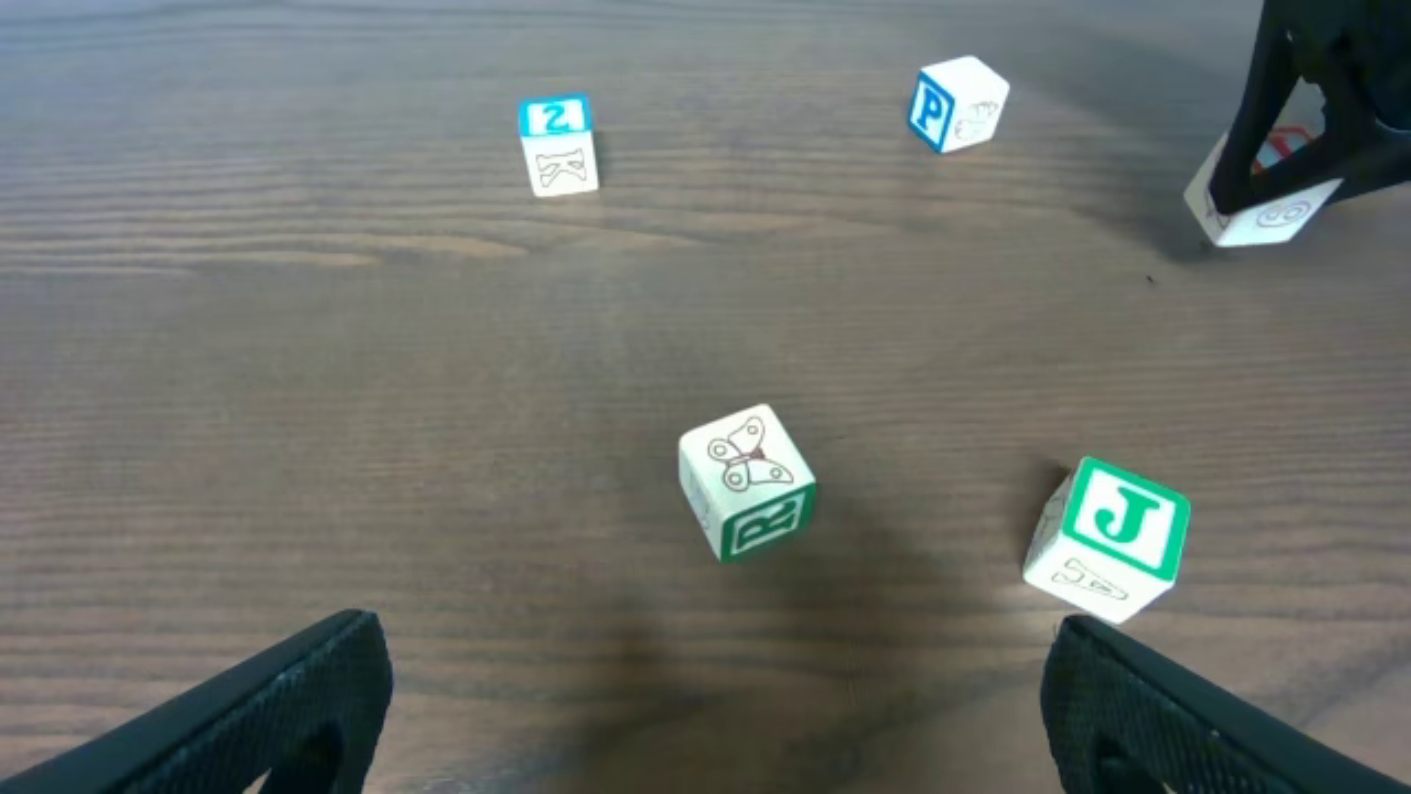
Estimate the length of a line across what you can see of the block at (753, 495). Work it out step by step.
Real size ≈ 3.9 cm
Endpoints: (720, 420), (773, 541)
Size in the image = √((773 - 720)² + (541 - 420)²) = 132 px
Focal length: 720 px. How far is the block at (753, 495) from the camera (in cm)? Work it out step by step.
Depth = focal length · real size / size in the image = 720 · 3.9 / 132 = 21.3 cm
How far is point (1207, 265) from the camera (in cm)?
29.5
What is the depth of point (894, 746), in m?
0.186
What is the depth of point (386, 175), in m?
0.330
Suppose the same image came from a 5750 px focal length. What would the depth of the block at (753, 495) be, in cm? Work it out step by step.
Depth = focal length · real size / size in the image = 5750 · 3.9 / 132 = 169.9 cm
